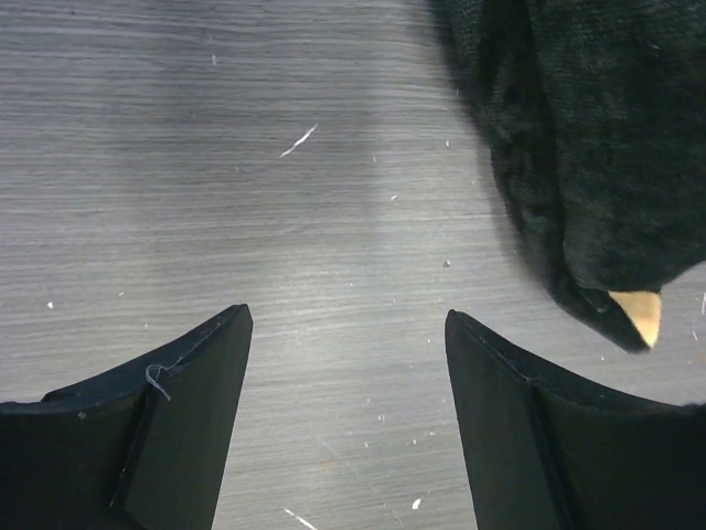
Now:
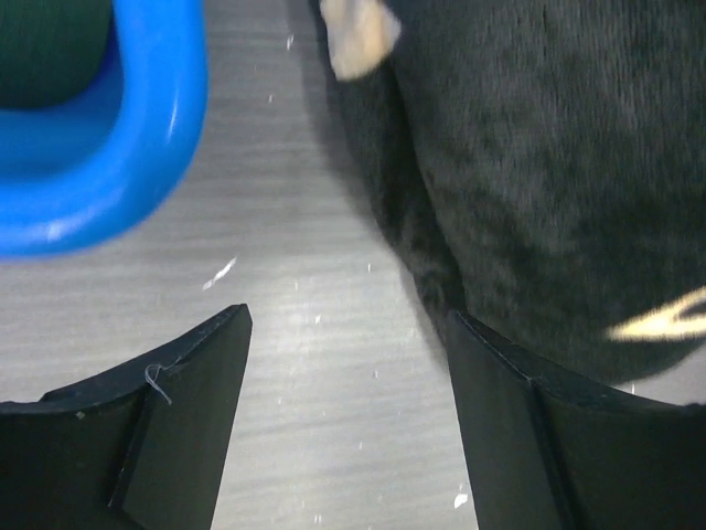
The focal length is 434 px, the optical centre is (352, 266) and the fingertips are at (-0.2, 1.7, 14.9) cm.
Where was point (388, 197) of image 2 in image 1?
[486, 39]
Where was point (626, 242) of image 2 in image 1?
out of view
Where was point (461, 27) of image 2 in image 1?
out of view
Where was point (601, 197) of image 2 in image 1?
out of view
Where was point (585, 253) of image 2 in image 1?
out of view
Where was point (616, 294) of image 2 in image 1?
out of view
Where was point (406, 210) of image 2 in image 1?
[504, 53]
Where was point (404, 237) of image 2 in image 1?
[495, 91]
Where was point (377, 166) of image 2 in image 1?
[476, 2]
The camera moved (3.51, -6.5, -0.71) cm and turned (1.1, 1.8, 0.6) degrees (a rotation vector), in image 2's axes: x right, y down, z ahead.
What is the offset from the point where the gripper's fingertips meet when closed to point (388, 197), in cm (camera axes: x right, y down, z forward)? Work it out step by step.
In image 1: (486, 39)
Lens distortion: small
Corrected for the turn = (486, 39) rotated by (-1.1, -1.8, -0.6) degrees = (468, 50)
Disparity in y = 50 - 197 = -147 px
Pixels from centre = 50 - 266 = -216 px
Depth = (focal length · move down - pixels from centre · move ahead) / disparity = (434 · (-6.5) - (-216) · (-0.71)) / (-147) = (-2821 - 153.36) / (-147) = -2974.36 / (-147) = 20.2 cm
Right of the camera = (x - centre x) · depth / focal length = (388 - 352) · 20.2 / 434 = 1.7 cm
Down from the camera = (y - centre y) · depth / focal length = (197 - 266) · 20.2 / 434 = -3.2 cm
Offset = (right, down, depth) - fingertips = (1.7, -3.2, 20.2) - (-0.2, 1.7, 14.9) = (1.9, -4.9, 5.3) cm
If I closed now, would that point be between the fingertips? no
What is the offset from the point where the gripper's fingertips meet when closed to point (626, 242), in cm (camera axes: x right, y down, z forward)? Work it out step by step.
In image 1: out of view, so can't triangulate
Depth ≈ 14.5 cm
Right of the camera = (x - centre x) · depth / focal length = (626 - 352) · 14.5 / 434 = 9.2 cm
Down from the camera = (y - centre y) · depth / focal length = (242 - 266) · 14.5 / 434 = -0.8 cm
Offset = (right, down, depth) - fingertips = (9.2, -0.8, 14.5) - (-0.2, 1.7, 14.9) = (9.4, -2.5, -0.4) cm
If I closed now, would that point be between the fingertips? no
